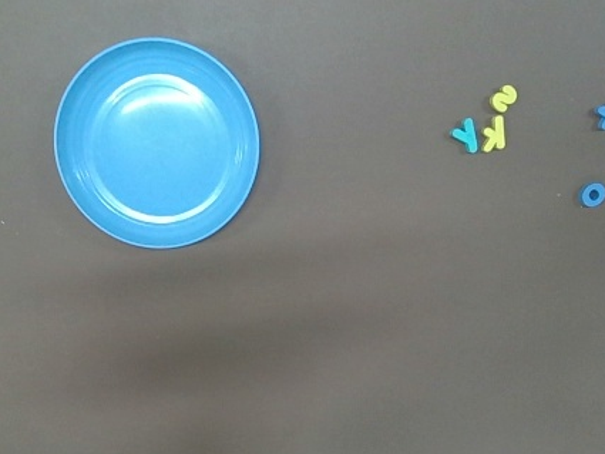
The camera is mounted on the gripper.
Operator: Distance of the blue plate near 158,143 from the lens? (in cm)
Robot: The camera is 55 centimetres from the blue plate near 158,143.
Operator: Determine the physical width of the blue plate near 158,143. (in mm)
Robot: That'd be about 196 millimetres.
